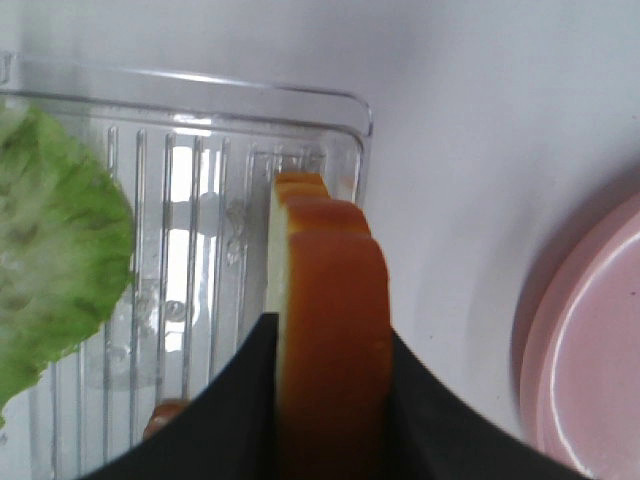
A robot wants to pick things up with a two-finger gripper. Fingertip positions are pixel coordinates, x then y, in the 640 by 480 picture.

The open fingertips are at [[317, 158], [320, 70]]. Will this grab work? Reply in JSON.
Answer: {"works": true}

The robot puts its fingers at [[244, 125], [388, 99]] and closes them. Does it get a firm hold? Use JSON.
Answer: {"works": true}

